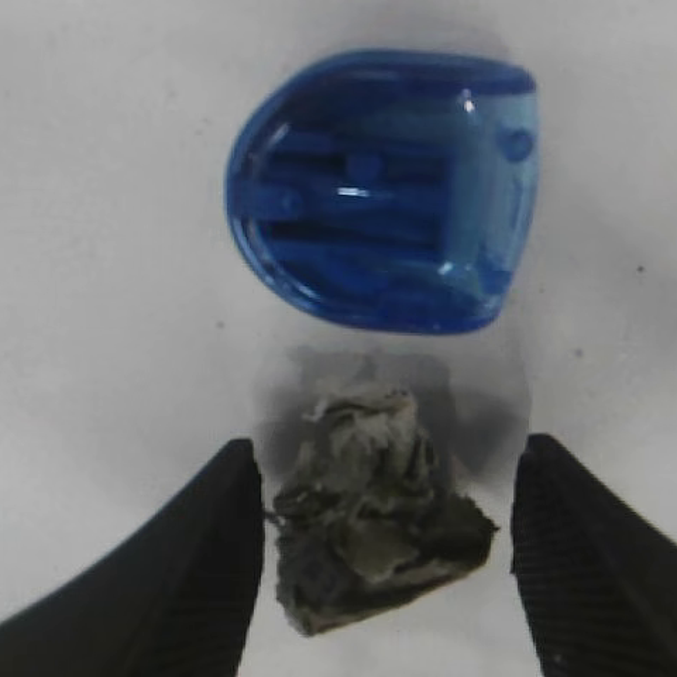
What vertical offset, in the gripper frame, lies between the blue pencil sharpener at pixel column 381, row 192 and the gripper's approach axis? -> 50mm up
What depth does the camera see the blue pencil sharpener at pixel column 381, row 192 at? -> 90mm
